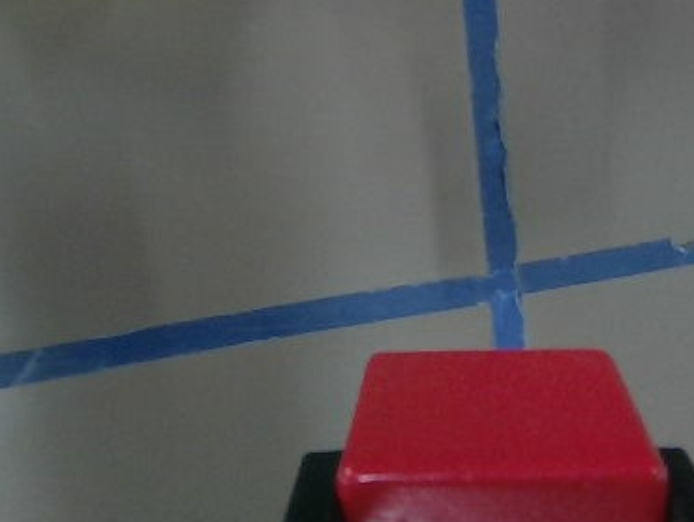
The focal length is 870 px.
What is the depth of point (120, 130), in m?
0.22
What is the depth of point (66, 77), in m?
0.22
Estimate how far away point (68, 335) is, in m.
0.23
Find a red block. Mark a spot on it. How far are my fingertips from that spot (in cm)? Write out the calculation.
Where the fingertips would meet: at (490, 497), depth ≈ 16.0 cm
Red block: at (503, 481), depth ≈ 13.0 cm
Ahead = object depth − fingertip depth = 13.0 − 16.0 = -3.0 cm
Right of the fingertips ≈ 0.0 cm
Down from the fingertips ≈ -1.4 cm
Distance = √(ahead² + right² + down²) = √((-3.0)² + 0.0² + (-1.4)²) = 3.3 cm
